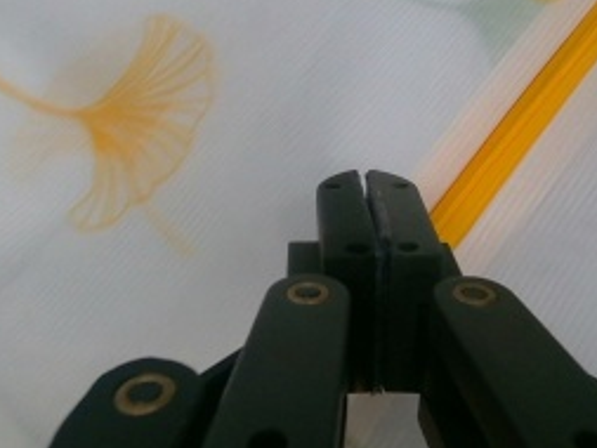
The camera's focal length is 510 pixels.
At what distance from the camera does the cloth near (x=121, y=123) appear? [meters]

0.129 meters or so.

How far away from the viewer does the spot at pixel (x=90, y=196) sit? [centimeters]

The depth is 12.5 centimeters.

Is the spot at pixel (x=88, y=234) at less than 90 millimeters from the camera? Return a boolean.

false

